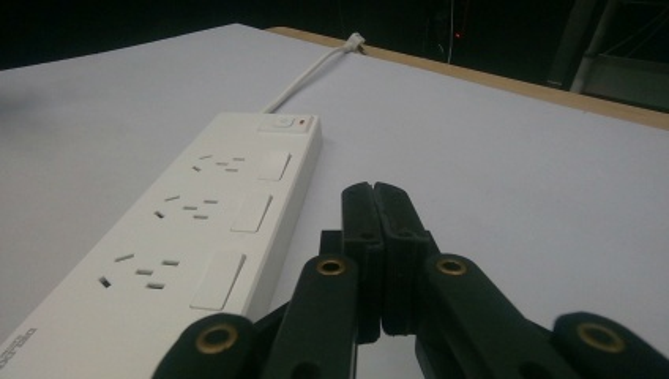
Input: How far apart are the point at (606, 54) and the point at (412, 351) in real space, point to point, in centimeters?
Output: They're about 182.2cm apart.
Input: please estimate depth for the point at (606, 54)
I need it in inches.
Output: It's roughly 56.6in from the lens.
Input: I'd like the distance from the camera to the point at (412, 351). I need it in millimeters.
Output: I'd say 149mm.
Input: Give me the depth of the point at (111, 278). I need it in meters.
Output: Around 0.151m.
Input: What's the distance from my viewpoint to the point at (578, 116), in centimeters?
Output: Approximately 32.7cm.
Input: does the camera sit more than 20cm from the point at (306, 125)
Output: Yes
